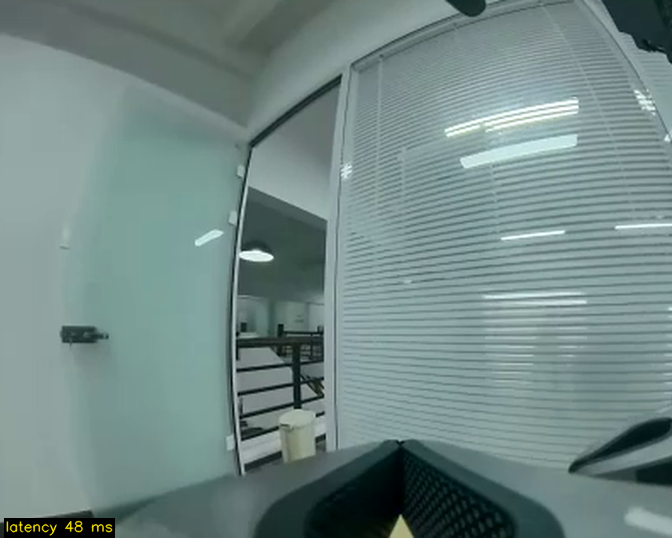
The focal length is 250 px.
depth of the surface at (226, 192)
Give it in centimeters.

Approximately 162 cm

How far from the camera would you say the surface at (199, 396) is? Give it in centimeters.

Approximately 131 cm

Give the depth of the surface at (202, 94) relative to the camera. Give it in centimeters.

Approximately 162 cm

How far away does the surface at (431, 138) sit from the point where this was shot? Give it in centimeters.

Approximately 79 cm

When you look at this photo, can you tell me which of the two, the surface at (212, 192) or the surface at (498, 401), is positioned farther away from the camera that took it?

The surface at (212, 192)

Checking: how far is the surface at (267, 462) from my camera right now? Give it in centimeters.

Approximately 158 cm

